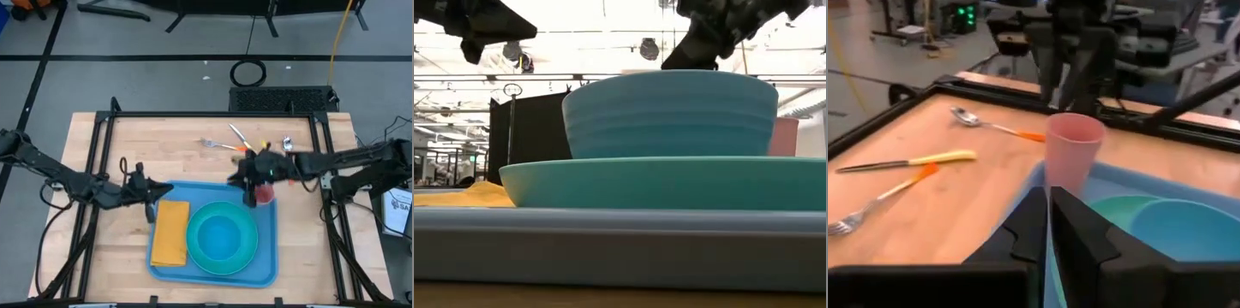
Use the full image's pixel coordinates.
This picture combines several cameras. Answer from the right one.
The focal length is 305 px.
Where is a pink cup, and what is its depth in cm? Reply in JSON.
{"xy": [1075, 154], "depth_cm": 39.5}
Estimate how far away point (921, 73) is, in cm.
322.5
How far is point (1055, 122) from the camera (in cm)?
43.0
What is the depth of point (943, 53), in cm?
389.7
